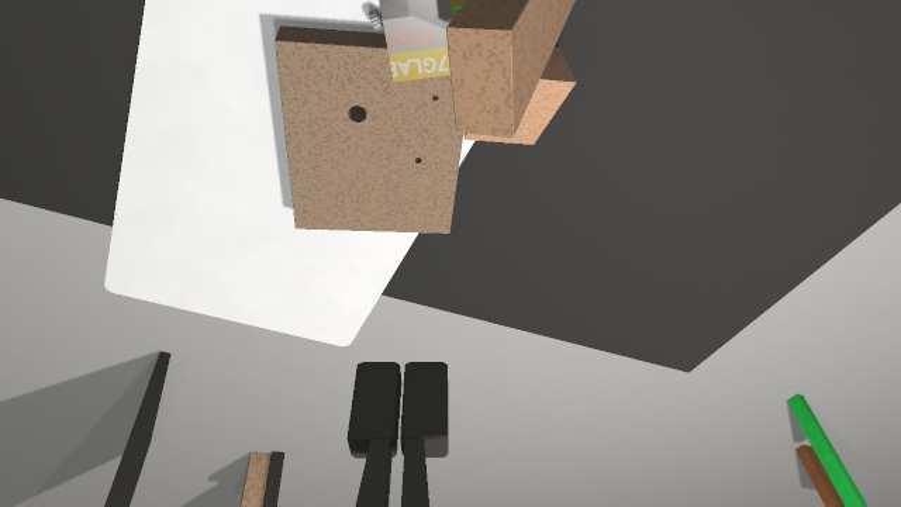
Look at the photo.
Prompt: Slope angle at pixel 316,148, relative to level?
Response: around 0°

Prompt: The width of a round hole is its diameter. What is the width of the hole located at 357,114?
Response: around 15 millimetres

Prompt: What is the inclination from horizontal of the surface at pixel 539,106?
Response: around 33°

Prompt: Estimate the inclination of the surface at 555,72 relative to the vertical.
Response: around 0°

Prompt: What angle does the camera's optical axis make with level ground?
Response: around 46°

